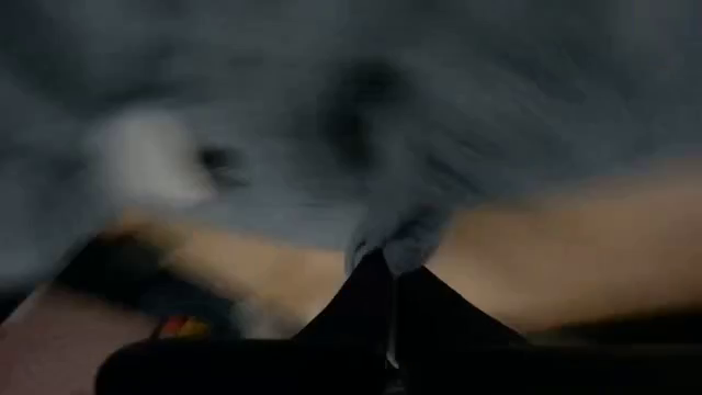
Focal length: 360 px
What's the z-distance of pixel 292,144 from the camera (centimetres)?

About 12 centimetres

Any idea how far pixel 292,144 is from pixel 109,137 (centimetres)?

About 8 centimetres

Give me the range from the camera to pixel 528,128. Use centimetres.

About 10 centimetres

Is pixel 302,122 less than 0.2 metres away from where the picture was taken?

Yes

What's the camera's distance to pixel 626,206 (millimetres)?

About 117 millimetres

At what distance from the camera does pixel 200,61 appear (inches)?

About 4 inches

